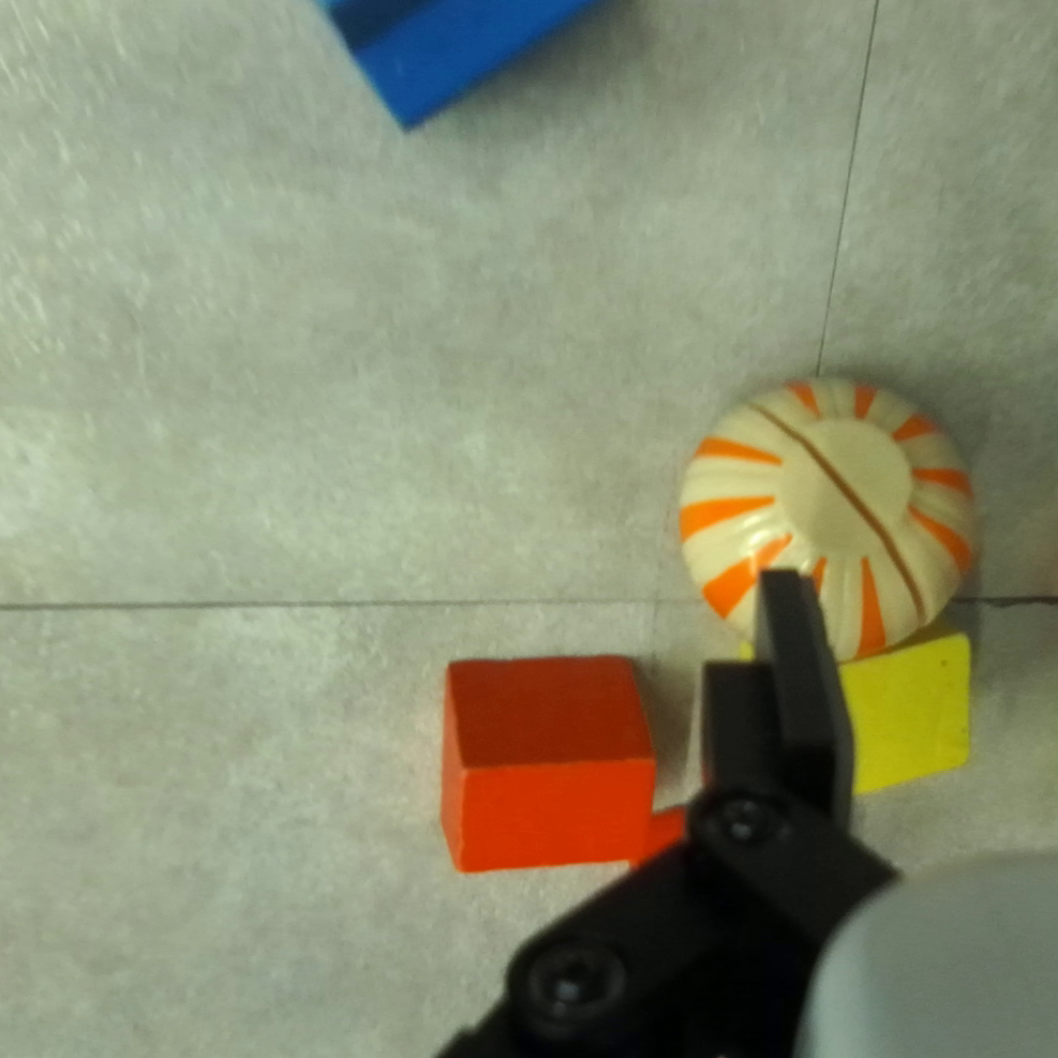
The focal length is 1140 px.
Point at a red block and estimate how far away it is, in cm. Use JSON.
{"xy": [550, 765], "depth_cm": 22.1}
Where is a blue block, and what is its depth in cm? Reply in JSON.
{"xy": [453, 48], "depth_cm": 17.1}
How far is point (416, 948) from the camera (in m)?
0.27
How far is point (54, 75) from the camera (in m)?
0.18
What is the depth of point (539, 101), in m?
0.20
